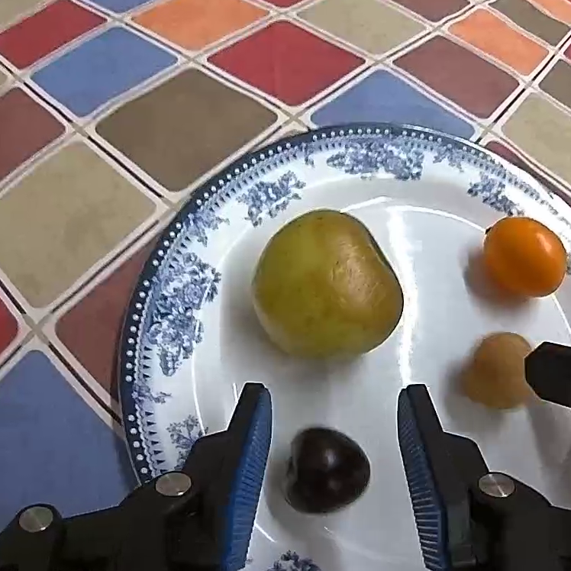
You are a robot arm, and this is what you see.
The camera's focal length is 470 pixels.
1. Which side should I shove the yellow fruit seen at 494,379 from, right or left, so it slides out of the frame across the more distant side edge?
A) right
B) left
A
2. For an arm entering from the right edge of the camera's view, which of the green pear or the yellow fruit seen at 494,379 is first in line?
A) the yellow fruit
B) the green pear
A
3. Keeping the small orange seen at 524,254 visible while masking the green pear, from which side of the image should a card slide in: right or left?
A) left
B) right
A
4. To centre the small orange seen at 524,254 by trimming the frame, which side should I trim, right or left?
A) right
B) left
B
